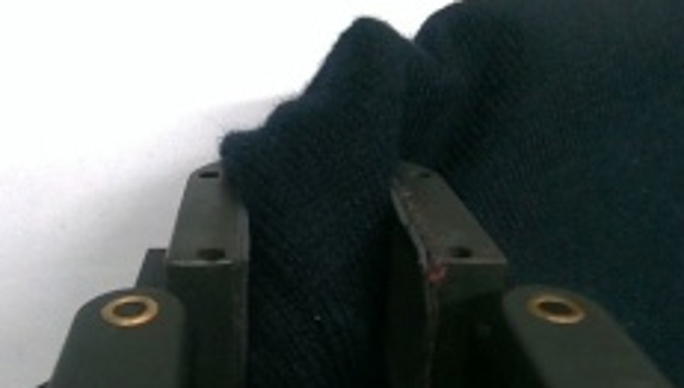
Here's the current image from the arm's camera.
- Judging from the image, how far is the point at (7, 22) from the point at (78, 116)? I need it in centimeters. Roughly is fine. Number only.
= 3
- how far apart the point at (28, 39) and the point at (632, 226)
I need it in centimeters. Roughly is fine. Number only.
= 12
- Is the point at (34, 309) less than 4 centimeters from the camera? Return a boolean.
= false
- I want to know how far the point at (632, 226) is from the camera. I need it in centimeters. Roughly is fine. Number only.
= 12
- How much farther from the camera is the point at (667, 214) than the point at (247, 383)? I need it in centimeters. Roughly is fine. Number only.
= 4
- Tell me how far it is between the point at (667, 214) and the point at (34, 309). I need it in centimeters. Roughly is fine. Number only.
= 11
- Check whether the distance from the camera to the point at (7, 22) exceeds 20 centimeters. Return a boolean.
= false
